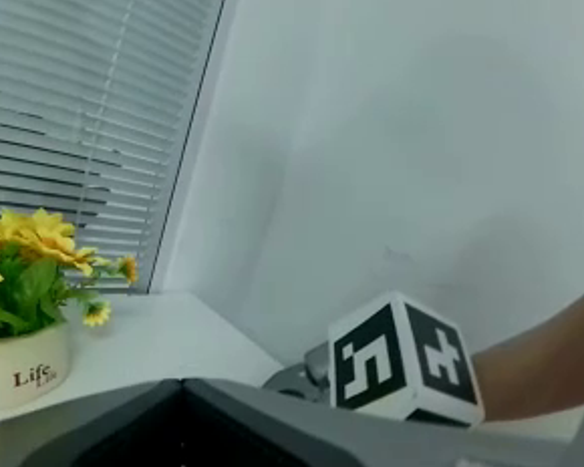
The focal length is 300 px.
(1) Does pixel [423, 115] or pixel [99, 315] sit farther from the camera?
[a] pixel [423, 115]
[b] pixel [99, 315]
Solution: a
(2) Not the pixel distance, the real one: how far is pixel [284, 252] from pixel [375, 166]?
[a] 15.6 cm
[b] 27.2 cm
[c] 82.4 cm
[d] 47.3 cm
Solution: b
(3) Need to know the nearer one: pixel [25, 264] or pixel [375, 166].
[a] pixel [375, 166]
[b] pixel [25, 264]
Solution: b
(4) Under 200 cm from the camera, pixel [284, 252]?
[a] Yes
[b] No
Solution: a
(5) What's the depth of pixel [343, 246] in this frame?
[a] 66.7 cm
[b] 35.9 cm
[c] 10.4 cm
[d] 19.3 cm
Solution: a
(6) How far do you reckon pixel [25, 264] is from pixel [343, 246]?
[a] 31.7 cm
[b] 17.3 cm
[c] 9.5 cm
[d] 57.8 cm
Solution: d
